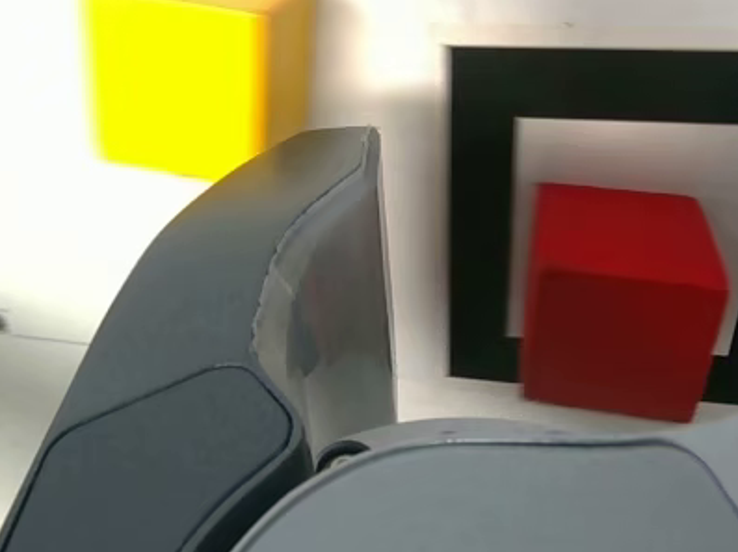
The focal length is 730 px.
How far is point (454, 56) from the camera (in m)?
0.178
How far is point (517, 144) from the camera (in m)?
0.186
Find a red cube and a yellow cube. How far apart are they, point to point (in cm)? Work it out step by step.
Red cube: pixel (625, 302), depth ≈ 15.8 cm
Yellow cube: pixel (199, 38), depth ≈ 14.6 cm
Gap in the image plane ≈ 10.5 cm
Depth gap = 15.8 - 14.6 = 1.2 cm
Total distance = √(gap in the image plane² + depth gap²) = √(10.5² + 1.2²) = 10.6 cm
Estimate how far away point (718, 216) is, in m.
0.184
